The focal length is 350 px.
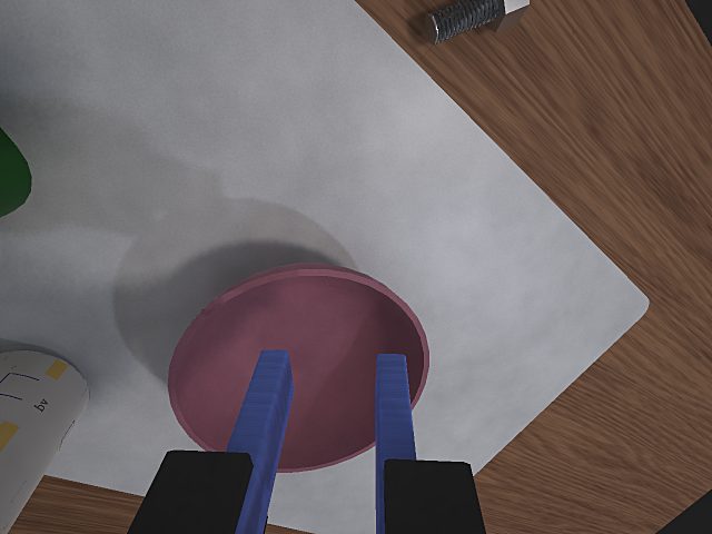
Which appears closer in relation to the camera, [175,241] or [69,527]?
[175,241]

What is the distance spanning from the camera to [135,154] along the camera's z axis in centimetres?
15.3

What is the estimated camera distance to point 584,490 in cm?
35.6

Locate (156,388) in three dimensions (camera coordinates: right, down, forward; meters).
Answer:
(-0.116, 0.071, 0.205)

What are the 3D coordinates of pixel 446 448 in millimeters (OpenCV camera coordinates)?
(73, 146, 283)

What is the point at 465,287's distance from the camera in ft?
0.720

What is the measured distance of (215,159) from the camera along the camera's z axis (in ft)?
0.527

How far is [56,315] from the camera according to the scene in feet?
0.575

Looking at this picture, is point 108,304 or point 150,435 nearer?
point 108,304

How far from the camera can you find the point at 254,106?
15.5 centimetres

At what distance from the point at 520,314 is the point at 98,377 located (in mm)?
259

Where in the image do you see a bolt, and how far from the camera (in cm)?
[473,17], 14.6 cm

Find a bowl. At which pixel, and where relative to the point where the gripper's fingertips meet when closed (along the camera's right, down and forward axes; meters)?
[322,357], offset (-0.013, 0.019, 0.094)

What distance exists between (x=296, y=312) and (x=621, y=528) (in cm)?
49.5

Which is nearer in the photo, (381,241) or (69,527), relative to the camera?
(381,241)

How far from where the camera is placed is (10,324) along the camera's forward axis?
173mm

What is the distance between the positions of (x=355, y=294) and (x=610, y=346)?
8.51 inches

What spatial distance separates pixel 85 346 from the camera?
0.608 feet

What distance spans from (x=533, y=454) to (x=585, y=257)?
0.191 metres
